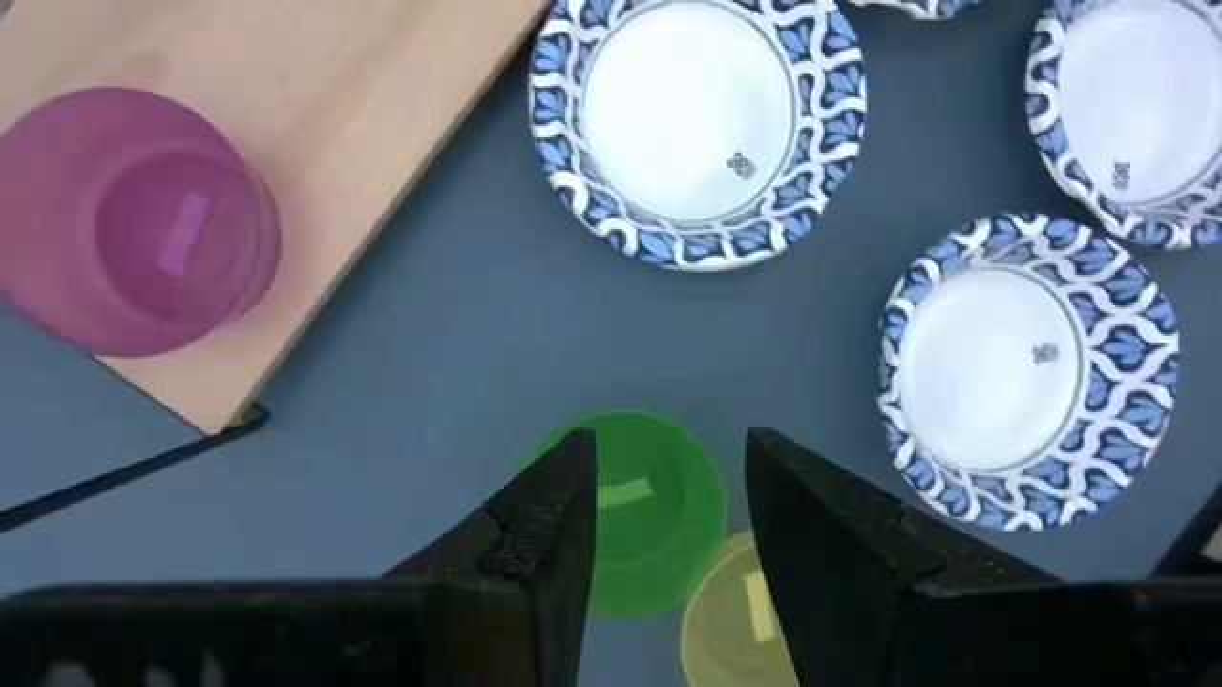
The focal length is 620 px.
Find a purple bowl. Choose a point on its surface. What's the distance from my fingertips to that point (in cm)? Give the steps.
Where the fingertips would meet: pixel (674, 457), depth ≈ 11.0 cm
Purple bowl: pixel (140, 218), depth ≈ 31.5 cm
Ahead = object depth - fingertip depth = 31.5 - 11.0 = 20.5 cm
Right of the fingertips ≈ -25.6 cm
Down from the fingertips ≈ -8.7 cm
Straight-line distance = √(ahead² + right² + down²) = √(20.5² + (-25.6)² + (-8.7)²) = 33.9 cm
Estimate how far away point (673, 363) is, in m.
0.39
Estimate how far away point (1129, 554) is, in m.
0.41
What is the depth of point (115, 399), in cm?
36.2
